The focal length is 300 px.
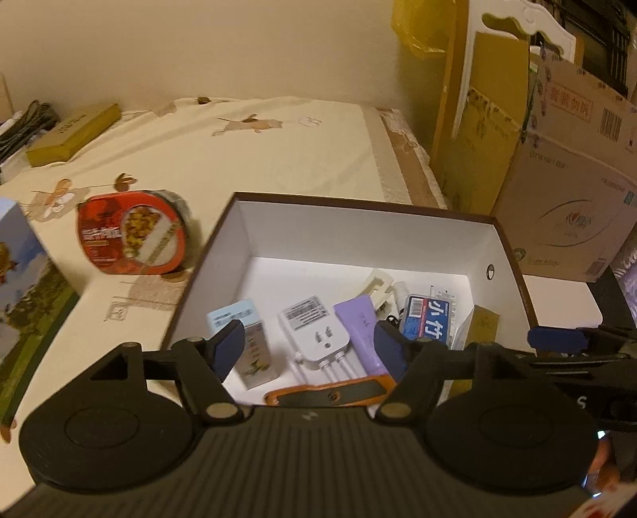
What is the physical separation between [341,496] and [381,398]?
0.844 ft

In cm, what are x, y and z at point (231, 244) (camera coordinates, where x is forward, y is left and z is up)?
(36.1, 9.8, 1.2)

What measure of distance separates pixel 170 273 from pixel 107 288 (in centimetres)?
11.8

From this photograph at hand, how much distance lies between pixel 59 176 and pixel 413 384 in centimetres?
102.9

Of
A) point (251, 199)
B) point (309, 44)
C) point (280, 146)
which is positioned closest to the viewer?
point (251, 199)

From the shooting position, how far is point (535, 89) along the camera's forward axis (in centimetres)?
26.3

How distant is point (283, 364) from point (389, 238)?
0.20 metres

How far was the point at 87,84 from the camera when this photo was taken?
84.9 centimetres

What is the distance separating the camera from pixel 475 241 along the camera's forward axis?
1.168ft

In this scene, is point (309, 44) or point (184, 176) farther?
point (309, 44)

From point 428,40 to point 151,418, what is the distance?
84.2 centimetres

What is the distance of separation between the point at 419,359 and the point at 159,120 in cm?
102.1

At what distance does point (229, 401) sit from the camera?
0.06m

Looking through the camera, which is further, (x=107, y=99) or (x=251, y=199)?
(x=107, y=99)

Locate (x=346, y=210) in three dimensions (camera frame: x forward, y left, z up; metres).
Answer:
(0.352, -0.044, 0.052)

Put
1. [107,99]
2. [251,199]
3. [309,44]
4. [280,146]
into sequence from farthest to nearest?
1. [107,99]
2. [309,44]
3. [280,146]
4. [251,199]

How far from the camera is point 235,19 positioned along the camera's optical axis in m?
0.72

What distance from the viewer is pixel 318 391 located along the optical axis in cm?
27.4

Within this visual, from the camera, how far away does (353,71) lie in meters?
0.82

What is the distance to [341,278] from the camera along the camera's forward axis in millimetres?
413

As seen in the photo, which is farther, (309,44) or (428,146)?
(428,146)

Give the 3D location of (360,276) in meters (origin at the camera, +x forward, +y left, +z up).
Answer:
(0.413, -0.071, -0.032)

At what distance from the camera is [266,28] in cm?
74.2
